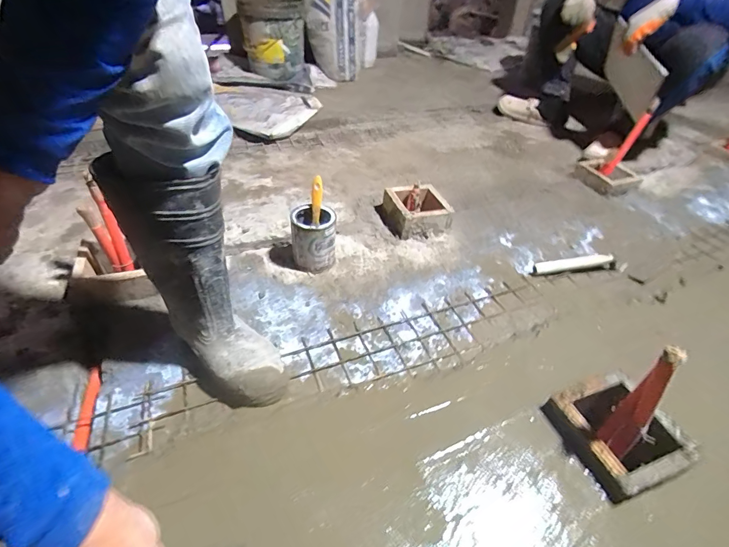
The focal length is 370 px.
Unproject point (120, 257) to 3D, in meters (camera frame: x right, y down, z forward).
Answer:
(-0.533, -0.035, 0.807)

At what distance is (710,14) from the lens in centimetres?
91.7

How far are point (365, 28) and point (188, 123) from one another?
1.77 m

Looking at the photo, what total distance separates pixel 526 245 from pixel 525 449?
1.972 feet

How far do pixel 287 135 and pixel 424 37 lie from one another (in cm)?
153.6

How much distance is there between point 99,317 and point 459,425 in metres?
0.72

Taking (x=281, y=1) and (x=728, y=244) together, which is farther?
(x=281, y=1)

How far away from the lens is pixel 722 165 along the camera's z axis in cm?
141.7

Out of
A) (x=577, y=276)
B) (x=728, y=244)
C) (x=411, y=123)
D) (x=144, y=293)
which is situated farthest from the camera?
(x=411, y=123)

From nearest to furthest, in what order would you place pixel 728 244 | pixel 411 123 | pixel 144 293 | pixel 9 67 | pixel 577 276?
pixel 9 67, pixel 144 293, pixel 577 276, pixel 728 244, pixel 411 123

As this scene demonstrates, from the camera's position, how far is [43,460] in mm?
275

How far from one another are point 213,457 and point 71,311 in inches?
19.77

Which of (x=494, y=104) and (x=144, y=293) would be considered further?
(x=494, y=104)

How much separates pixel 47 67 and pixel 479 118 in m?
1.66

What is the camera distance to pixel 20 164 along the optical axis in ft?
0.96

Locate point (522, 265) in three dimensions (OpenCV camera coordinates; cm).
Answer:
(40.5, -2.1, 94.2)

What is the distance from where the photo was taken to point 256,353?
2.080ft

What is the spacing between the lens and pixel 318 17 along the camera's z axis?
175.4 cm

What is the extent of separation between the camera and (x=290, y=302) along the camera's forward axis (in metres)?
0.82

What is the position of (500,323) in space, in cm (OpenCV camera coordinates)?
(28.9, 10.5, 78.1)

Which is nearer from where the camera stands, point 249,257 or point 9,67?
point 9,67

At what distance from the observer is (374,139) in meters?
1.47

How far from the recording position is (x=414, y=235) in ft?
3.35
